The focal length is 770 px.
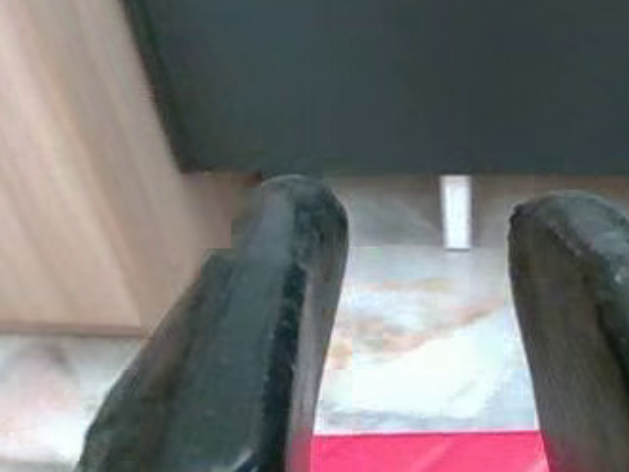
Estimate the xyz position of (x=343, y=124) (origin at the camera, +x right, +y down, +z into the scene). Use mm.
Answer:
(37, -134, 926)

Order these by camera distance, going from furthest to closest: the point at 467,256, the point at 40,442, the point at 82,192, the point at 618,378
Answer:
the point at 467,256
the point at 40,442
the point at 82,192
the point at 618,378

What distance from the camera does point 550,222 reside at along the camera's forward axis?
0.085m

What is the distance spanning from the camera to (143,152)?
0.936 m

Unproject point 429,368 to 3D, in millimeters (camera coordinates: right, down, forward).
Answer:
(151, 174, 997)

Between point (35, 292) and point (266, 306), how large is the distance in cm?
99.6

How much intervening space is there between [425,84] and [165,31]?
0.300 m

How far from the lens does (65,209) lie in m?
0.881

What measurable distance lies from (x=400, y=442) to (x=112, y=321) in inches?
26.17

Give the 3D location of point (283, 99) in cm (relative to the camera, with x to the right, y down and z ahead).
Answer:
(-3.6, -16.2, 92.0)

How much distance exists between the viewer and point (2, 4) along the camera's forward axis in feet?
2.332

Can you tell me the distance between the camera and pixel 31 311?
1027 mm

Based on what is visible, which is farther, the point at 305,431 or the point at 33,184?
the point at 33,184

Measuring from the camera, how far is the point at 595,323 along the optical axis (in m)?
0.068

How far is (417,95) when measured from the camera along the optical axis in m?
0.882

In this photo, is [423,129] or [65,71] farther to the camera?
[423,129]

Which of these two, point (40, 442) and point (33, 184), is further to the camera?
point (40, 442)

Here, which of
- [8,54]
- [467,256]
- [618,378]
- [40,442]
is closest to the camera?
[618,378]

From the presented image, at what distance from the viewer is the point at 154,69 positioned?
0.927 m

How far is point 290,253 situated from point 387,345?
97.5 centimetres

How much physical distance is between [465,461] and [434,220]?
816mm

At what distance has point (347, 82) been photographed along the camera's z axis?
888 mm

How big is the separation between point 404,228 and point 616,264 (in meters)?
1.138
